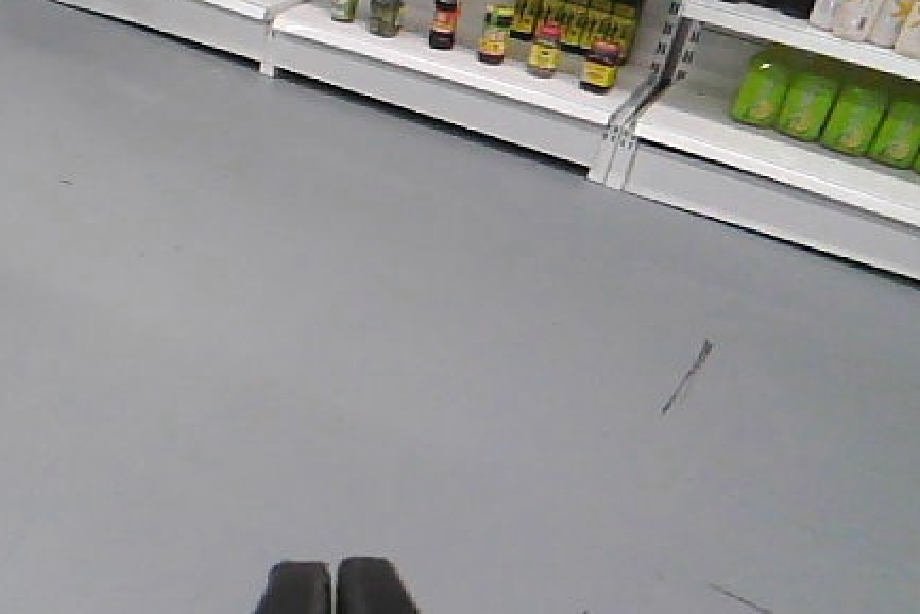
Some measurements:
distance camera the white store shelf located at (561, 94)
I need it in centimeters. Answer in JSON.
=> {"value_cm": 250.7}
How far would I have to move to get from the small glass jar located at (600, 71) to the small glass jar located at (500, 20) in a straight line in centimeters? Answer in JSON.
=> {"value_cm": 27.3}
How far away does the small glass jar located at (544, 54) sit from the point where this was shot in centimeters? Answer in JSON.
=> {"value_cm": 256.1}
